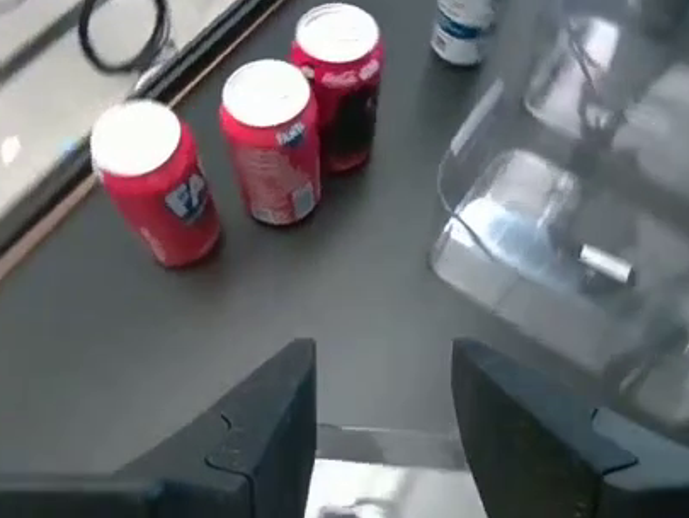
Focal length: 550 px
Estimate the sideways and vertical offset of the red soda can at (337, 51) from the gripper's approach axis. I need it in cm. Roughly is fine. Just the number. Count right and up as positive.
-1, 7

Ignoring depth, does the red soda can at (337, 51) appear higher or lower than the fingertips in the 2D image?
higher

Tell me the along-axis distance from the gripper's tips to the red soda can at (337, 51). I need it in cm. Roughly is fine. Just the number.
30

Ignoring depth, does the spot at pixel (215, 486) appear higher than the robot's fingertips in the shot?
no

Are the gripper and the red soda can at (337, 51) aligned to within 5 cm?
no

